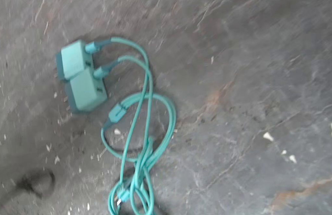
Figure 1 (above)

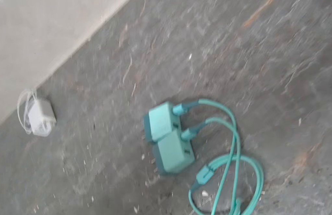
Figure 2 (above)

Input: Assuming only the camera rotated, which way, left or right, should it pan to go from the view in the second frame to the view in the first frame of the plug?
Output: right
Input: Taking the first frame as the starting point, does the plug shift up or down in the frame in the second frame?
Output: down
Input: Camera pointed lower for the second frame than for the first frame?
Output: no
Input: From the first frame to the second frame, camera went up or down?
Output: up
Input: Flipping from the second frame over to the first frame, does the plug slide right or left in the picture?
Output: left
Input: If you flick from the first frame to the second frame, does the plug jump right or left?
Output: right
